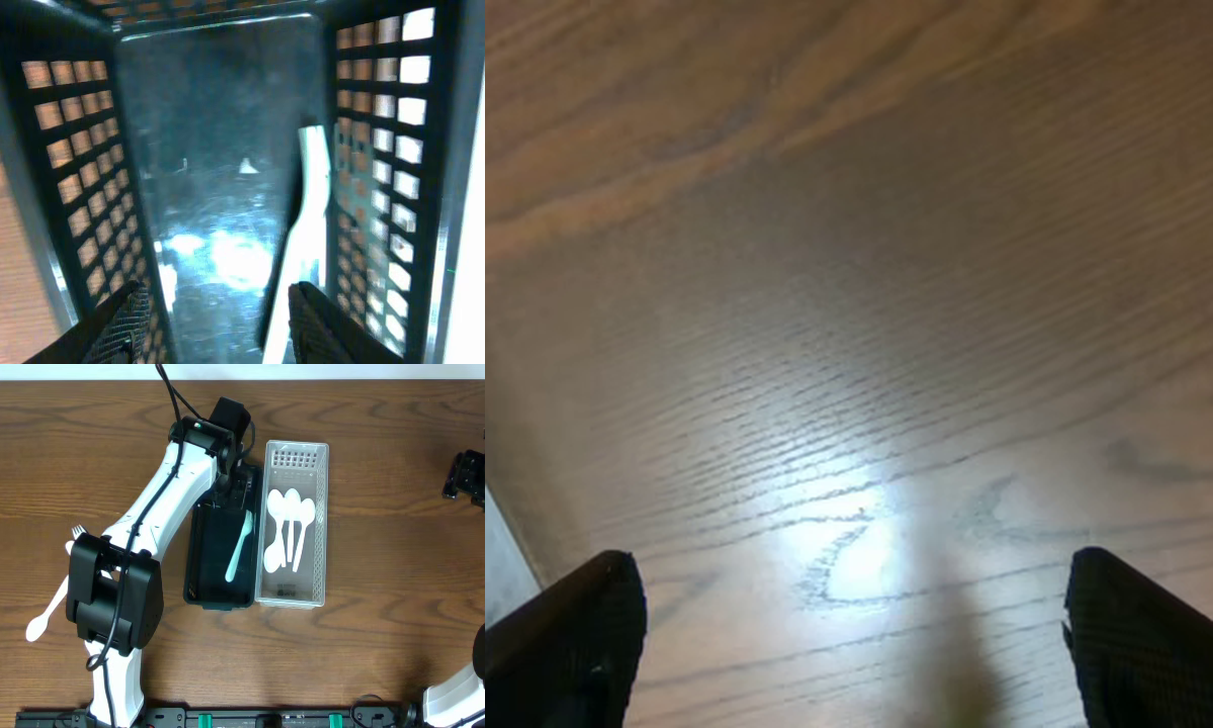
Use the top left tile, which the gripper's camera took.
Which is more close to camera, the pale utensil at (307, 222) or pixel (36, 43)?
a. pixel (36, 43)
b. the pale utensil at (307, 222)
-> a. pixel (36, 43)
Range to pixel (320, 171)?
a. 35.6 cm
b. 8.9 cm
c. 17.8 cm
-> c. 17.8 cm
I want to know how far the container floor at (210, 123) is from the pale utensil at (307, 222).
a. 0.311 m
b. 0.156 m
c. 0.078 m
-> c. 0.078 m
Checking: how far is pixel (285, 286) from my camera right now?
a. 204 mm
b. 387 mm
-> a. 204 mm
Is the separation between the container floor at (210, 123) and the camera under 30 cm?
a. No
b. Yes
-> b. Yes
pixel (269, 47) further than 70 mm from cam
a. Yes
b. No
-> a. Yes
